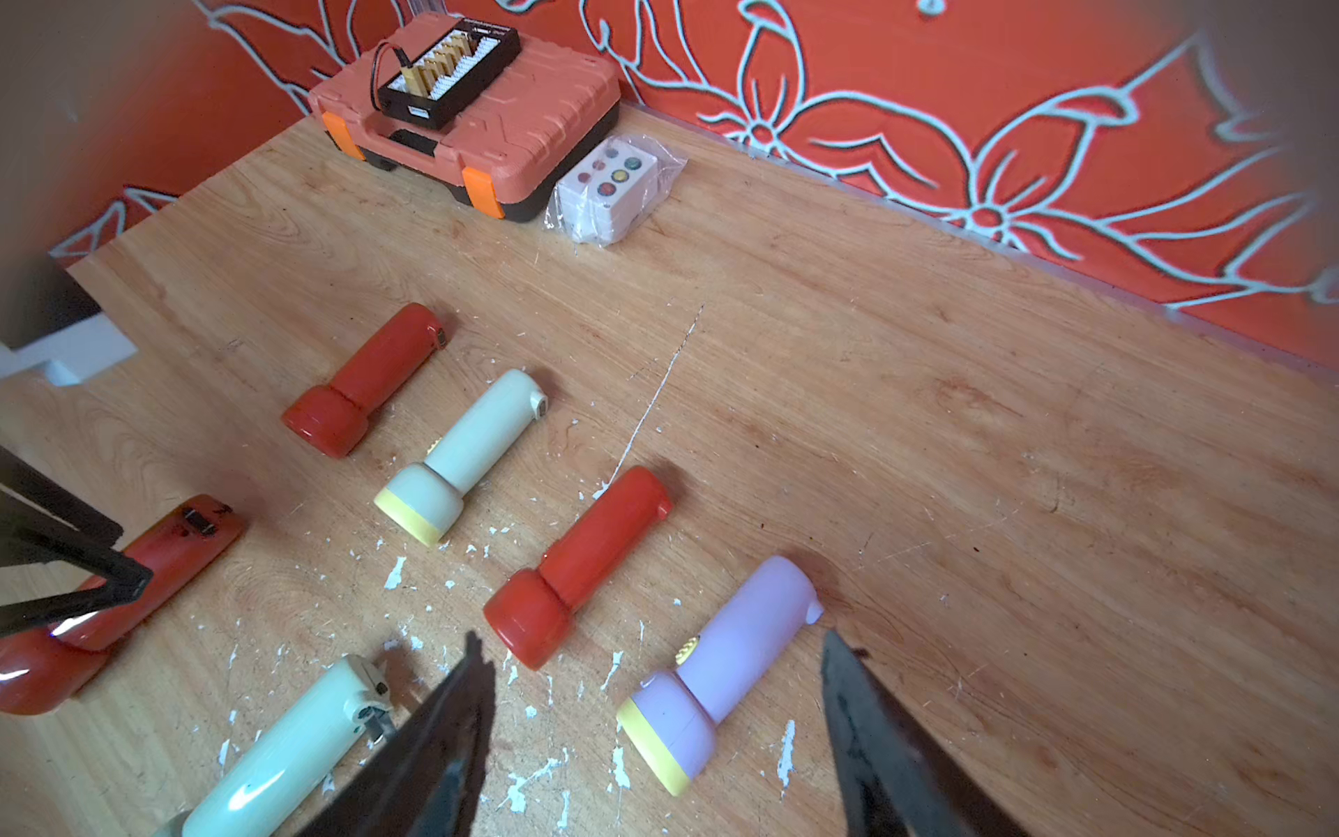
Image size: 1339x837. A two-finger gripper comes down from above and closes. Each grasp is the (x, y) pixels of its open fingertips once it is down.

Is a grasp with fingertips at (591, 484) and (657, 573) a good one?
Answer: Yes

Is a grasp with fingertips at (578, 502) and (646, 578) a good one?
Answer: Yes

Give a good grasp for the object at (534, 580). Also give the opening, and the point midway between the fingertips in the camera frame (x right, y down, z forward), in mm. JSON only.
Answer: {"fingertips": [[563, 528], [622, 595]], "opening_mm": 57, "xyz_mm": [-40, 90, 298]}

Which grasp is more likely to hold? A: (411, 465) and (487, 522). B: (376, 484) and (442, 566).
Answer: A

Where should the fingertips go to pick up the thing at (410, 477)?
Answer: [[430, 440], [501, 509]]

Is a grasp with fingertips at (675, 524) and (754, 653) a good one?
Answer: No

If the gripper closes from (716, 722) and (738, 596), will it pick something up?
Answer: No

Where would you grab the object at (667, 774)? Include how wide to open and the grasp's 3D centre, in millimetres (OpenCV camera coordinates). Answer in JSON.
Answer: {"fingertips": [[690, 615], [762, 709]], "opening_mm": 59, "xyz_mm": [40, 135, 269]}

